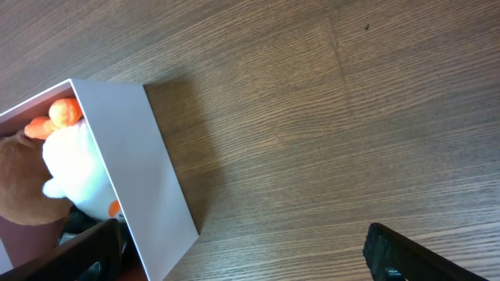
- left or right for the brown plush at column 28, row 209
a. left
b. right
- a.
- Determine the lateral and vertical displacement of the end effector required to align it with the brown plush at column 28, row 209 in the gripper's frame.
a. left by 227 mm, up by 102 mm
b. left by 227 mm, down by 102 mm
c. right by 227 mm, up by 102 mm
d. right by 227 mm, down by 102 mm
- b.
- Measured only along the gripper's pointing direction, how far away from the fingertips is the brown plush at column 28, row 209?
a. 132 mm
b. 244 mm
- a.
